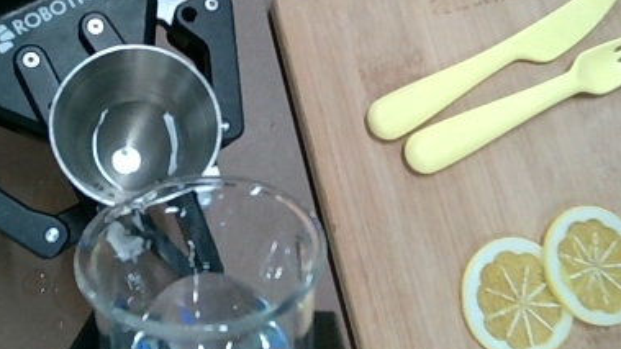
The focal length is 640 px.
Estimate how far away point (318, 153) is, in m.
0.32
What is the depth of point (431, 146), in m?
0.32
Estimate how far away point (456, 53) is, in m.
0.34
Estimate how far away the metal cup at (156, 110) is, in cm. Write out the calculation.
Actual size ≈ 4.7 cm
Opposite edges: (51, 147), (214, 91)
Size in the image = √((214 − 51)² + (147 − 91)²) = 172 px
Distance = focal length × actual size / size in the image = 640 × 4.7 / 172 = 17.5 cm
